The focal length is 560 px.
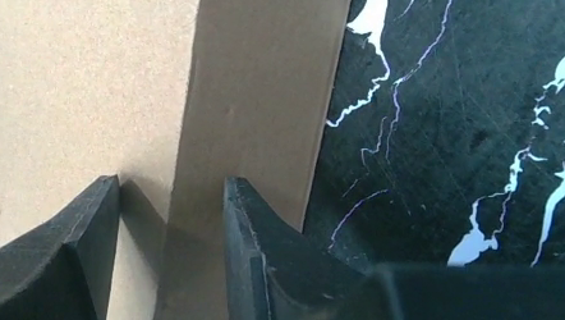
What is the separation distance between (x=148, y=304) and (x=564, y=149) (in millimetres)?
108

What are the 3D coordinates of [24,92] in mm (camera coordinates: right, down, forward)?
(-85, -22, 173)

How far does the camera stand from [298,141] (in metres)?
0.169

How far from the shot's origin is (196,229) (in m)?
0.145

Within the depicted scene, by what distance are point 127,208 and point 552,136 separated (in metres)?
0.106

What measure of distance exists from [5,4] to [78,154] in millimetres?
65

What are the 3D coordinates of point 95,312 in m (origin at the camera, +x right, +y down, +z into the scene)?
(-0.038, 0.031, 0.111)

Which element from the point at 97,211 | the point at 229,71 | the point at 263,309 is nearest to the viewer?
the point at 263,309

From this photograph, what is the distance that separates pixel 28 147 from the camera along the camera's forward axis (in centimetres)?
17.4

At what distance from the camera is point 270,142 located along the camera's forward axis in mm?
158

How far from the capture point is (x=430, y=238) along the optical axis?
162 millimetres

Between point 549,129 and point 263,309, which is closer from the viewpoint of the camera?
point 263,309

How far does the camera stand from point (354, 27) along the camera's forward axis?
6.57 inches

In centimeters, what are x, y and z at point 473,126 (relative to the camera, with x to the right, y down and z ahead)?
(4.8, -0.9, 15.1)

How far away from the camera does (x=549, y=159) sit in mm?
142

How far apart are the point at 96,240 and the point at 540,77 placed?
4.29 inches

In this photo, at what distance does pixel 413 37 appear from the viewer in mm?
157

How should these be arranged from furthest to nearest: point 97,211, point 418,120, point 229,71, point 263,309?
point 418,120, point 229,71, point 97,211, point 263,309

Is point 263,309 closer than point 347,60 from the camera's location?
Yes

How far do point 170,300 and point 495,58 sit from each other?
0.103m

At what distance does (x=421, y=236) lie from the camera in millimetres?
164
